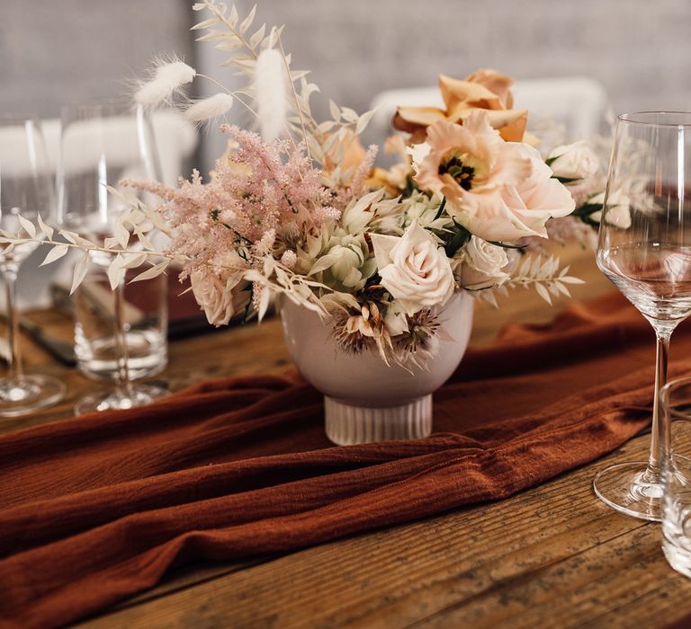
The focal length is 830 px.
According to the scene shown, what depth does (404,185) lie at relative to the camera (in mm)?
896

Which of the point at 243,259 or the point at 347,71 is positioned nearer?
the point at 243,259

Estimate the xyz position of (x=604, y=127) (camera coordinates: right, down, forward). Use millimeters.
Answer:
(1018, -739, 3260)

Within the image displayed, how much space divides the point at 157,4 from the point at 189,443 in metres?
1.76

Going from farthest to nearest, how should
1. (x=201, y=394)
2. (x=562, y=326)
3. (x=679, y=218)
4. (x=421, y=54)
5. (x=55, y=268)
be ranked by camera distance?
1. (x=421, y=54)
2. (x=55, y=268)
3. (x=562, y=326)
4. (x=201, y=394)
5. (x=679, y=218)

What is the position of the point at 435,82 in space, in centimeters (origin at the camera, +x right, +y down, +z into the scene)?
(30, -79, 281)

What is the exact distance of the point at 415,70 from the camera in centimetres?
274

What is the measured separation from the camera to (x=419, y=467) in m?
0.74

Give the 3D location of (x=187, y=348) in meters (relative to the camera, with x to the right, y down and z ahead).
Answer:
(-0.22, 0.05, 1.16)

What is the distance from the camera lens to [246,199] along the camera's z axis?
712 mm

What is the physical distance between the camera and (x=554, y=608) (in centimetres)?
57

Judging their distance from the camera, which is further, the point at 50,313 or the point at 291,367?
the point at 50,313

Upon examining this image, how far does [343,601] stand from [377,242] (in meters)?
0.28

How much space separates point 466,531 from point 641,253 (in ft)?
0.88

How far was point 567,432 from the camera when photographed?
814 mm

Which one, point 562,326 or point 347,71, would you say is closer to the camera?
point 562,326

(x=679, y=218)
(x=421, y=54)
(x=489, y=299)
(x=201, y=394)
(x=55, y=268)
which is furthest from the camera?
(x=421, y=54)

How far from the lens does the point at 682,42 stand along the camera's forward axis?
3717 mm

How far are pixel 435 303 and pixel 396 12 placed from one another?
2.20m

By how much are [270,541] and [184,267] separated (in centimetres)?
24

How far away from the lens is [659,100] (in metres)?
3.71

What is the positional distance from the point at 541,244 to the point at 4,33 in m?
1.63

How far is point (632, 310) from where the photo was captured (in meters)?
1.23
